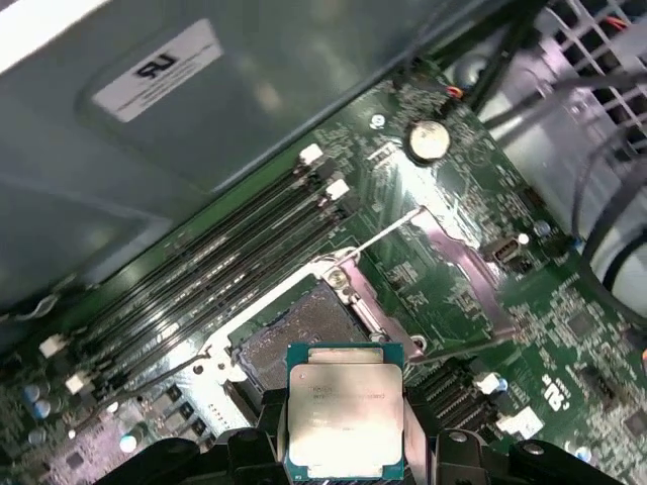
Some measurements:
Depth reading at the cpu @ [343, 419]?
a. 287 mm
b. 150 mm
c. 78 mm
d. 41 mm
-> b
depth from camera for the spot at pixel [578, 368]
a. 204 mm
b. 131 mm
-> a
How far from the camera would you say the socket @ [303, 320] is?
a. 327 mm
b. 197 mm
-> b
Tell which is farther away: the spot at pixel [276, 355] or the spot at pixel [281, 394].
a. the spot at pixel [281, 394]
b. the spot at pixel [276, 355]
-> b
Which is farther out, the spot at pixel [261, 347] or the spot at pixel [423, 442]?
a. the spot at pixel [423, 442]
b. the spot at pixel [261, 347]
-> b
Need depth of the spot at pixel [68, 317] from the camera.
a. 304 mm
b. 126 mm
c. 196 mm
-> c
